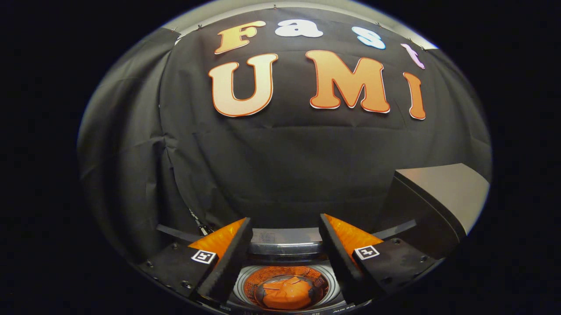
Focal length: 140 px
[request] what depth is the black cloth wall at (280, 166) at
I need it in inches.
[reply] ~25.2 inches
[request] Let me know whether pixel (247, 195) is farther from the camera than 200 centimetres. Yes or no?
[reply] no
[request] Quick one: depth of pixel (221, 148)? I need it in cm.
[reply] ~65.0 centimetres
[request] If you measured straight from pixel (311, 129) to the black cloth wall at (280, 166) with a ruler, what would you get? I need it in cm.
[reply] ~22.9 centimetres
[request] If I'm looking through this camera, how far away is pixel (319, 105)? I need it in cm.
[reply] ~52.6 centimetres
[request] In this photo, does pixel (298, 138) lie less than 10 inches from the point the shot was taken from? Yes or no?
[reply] no
